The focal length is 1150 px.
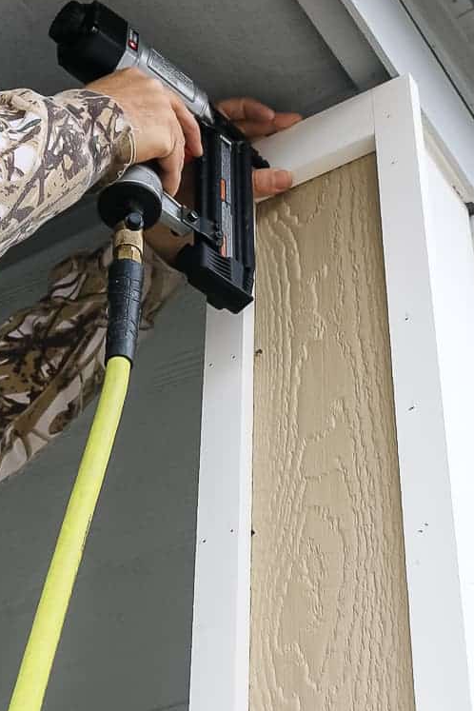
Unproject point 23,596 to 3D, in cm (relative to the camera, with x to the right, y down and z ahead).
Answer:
(-41, 46, 218)

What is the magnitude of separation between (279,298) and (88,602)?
1.22 meters

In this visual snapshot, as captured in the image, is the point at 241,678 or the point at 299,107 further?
the point at 299,107

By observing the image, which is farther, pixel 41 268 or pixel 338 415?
pixel 41 268

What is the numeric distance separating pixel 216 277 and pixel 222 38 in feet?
0.96

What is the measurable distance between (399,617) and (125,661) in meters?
1.48

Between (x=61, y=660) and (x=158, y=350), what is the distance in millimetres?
850

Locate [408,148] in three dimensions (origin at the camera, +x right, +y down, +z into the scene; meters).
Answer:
(0.17, -0.21, 1.14)

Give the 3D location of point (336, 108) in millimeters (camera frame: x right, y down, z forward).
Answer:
(107, -264, 1243)

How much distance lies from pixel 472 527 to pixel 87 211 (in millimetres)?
698

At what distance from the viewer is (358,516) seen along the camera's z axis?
37.4 inches

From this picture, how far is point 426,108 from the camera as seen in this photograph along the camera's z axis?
1.26m

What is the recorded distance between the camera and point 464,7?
1348 millimetres

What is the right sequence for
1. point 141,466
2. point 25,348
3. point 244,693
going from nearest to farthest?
1. point 244,693
2. point 25,348
3. point 141,466

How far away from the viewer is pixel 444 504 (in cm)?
90

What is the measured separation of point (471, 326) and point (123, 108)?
40 cm

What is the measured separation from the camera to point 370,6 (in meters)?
1.21

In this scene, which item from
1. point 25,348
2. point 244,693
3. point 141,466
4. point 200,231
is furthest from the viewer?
point 141,466

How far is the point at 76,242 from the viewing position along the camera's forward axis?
57.1 inches

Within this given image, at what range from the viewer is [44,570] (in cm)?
213

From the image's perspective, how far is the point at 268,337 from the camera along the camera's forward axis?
113cm

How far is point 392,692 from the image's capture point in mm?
842
